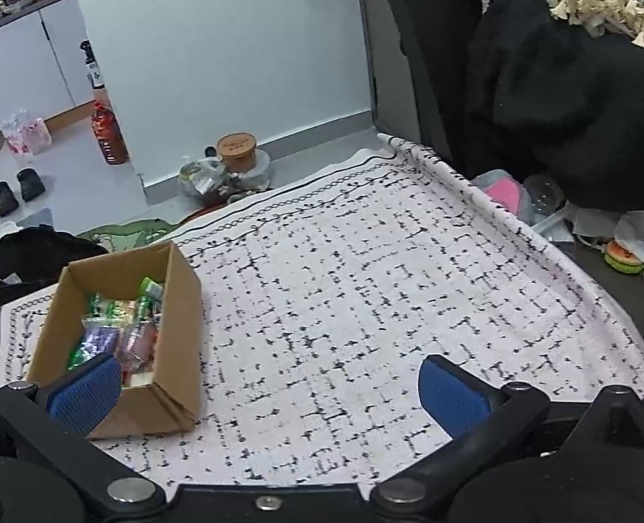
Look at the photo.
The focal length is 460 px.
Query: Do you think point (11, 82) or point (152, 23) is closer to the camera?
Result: point (152, 23)
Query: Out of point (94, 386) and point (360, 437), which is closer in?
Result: point (94, 386)
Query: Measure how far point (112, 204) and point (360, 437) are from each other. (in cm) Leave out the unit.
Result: 152.0
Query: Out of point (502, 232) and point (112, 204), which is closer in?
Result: point (502, 232)
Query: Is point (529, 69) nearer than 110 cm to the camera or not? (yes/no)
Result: Yes
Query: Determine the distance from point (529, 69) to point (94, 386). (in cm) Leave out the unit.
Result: 57.1
